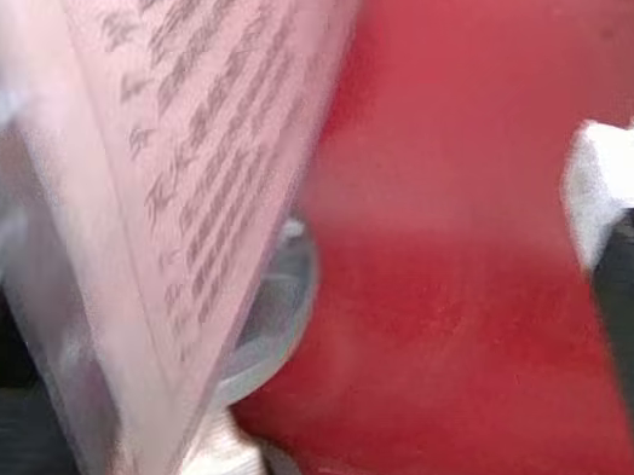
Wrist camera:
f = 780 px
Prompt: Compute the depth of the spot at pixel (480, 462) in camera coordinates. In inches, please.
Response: 16.3 inches from the camera.

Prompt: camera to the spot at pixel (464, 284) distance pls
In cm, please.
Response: Around 30.5 centimeters.

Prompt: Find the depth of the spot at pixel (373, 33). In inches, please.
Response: Its depth is about 8.9 inches.

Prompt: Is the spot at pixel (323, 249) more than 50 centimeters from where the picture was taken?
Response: No

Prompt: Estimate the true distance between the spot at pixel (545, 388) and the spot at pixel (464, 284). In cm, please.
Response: Estimated: 7.8 centimeters.

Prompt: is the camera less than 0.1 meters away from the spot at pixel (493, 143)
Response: No

